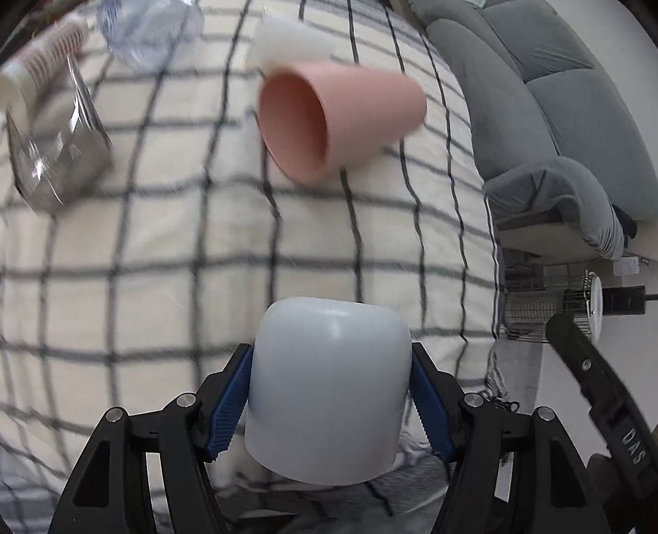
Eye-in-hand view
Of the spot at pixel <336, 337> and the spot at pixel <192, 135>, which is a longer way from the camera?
That's the spot at pixel <192, 135>.

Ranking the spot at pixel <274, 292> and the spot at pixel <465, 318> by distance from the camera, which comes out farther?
The spot at pixel <465, 318> is deeper.

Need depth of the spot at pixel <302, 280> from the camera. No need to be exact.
It's about 168 mm away.

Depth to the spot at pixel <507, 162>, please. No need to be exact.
Its depth is about 493 mm.

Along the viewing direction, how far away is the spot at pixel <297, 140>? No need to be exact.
Somewhere near 163 mm.

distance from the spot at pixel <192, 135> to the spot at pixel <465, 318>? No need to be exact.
About 268 mm, straight-line.

